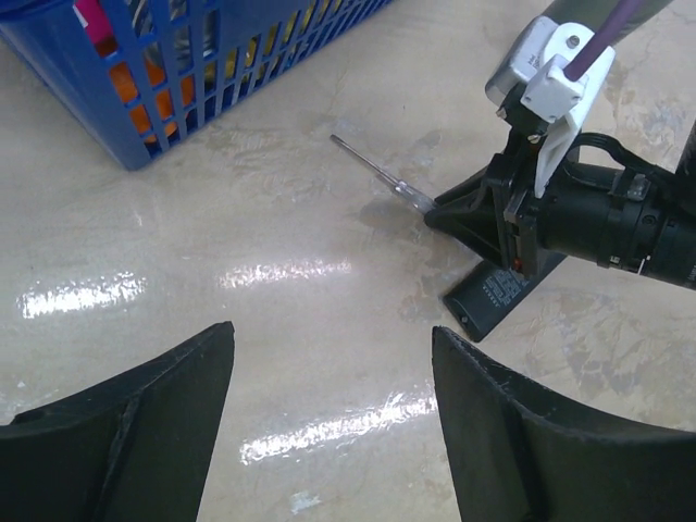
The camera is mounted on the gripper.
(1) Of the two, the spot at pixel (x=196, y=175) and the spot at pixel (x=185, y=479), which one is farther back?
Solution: spot at pixel (x=196, y=175)
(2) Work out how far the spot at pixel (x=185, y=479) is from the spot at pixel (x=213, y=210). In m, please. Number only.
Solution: 0.228
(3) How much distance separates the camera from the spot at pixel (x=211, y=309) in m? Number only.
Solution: 0.293
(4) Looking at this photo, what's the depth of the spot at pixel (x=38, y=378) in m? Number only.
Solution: 0.255
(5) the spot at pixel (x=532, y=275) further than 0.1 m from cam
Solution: Yes
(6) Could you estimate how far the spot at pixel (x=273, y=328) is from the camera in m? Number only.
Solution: 0.304
